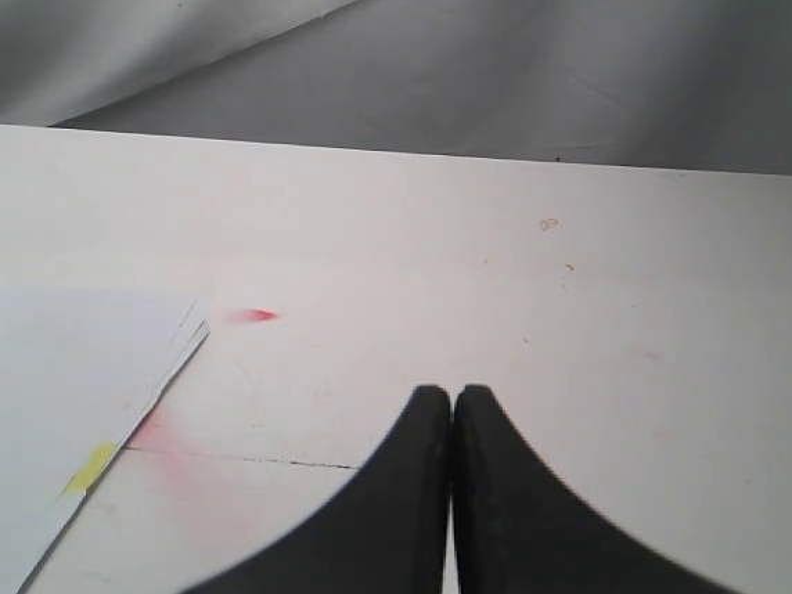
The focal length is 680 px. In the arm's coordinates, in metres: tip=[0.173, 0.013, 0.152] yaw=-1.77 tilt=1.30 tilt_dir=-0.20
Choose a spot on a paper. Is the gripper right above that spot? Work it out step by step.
Paper: at (69, 392)
Spot straight below the gripper: below the picture
Error right in the picture ~ -0.194 m
Error up in the picture ~ 0.189 m
Picture right, in the arm's axes = (cos(yaw), sin(yaw)) = (cos(-1.77), sin(-1.77)) = (-0.198, -0.980)
Picture up, in the arm's axes = (-sin(yaw), cos(yaw)) = (0.980, -0.198)
Move = error right * picture right + error up * picture up = -0.194 * (-0.198, -0.980) + 0.189 * (0.980, -0.198) = (0.224, 0.153) m
New position = tip + move = (0.173, 0.013) + (0.224, 0.153) = (0.397, 0.166) m
Distance to move = sqrt(0.224**2 + 0.153**2) = 0.271 m
Lined up (within 0.02 m)? 0.271 >= 0.02, so no
